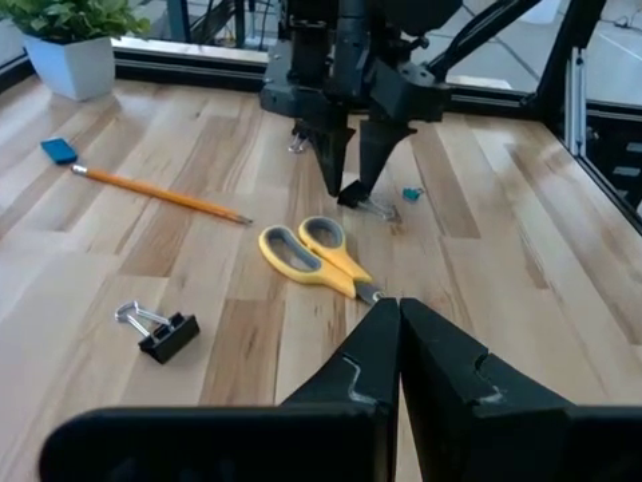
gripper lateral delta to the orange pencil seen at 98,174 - 10.3 inches to the left.
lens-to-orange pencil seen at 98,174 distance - 15.8 inches.
